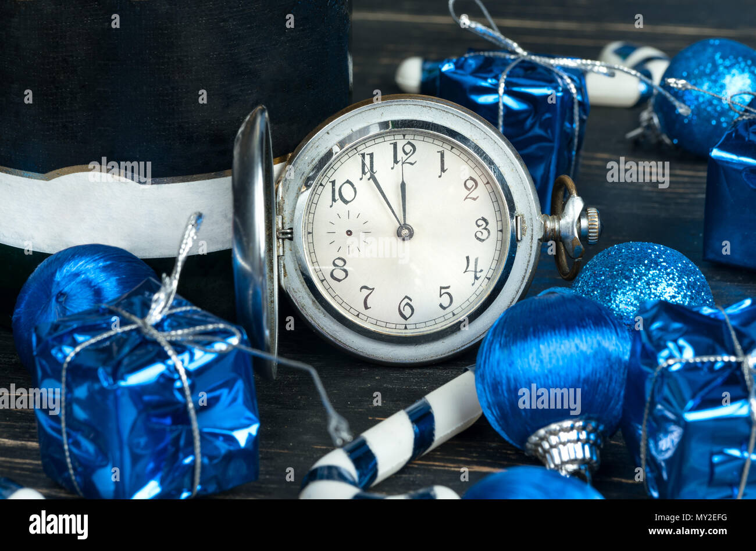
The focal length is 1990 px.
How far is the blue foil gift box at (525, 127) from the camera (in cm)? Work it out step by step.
Endpoints: (425, 61), (552, 189)
Real span ≈ 3.7 cm
Span in the image = sqrt((552 - 425)^2 + (189 - 61)^2) = 180 px
Depth = focal length * real span / span in the image = 1990 * 3.7 / 180 = 40.9 cm
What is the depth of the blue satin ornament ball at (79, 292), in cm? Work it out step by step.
Endpoints: (19, 357), (143, 261)
Real span ≈ 2.8 cm
Span in the image = sqrt((143 - 19)^2 + (357 - 261)^2) = 157 px
Depth = focal length * real span / span in the image = 1990 * 2.8 / 157 = 35.5 cm
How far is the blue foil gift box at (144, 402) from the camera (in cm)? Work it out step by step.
Endpoints: (36, 385), (255, 387)
Real span ≈ 3.6 cm
Span in the image = sqrt((255 - 36)^2 + (387 - 385)^2) = 219 px
Depth = focal length * real span / span in the image = 1990 * 3.6 / 219 = 32.7 cm
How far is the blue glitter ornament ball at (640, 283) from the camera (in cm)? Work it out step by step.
Endpoints: (579, 294), (695, 265)
Real span ≈ 2.2 cm
Span in the image = sqrt((695 - 579)^2 + (294 - 265)^2) = 120 px
Depth = focal length * real span / span in the image = 1990 * 2.2 / 120 = 36.5 cm
